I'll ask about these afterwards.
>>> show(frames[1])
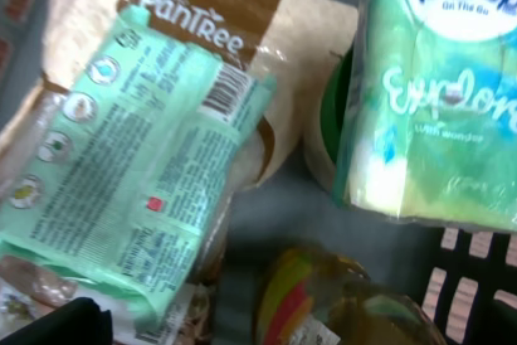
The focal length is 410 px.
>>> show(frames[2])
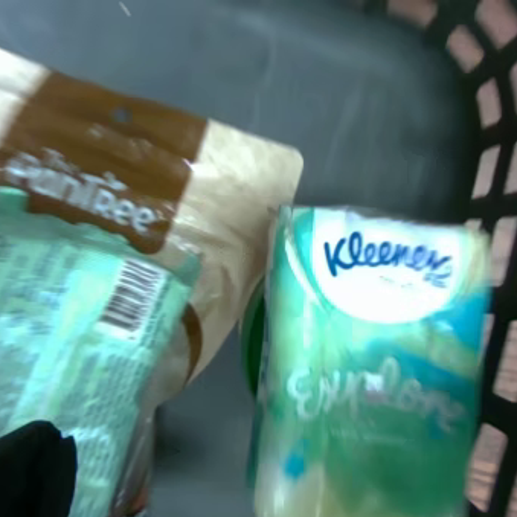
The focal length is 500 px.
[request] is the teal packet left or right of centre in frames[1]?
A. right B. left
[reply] B.
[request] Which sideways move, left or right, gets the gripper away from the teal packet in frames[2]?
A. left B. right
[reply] B.
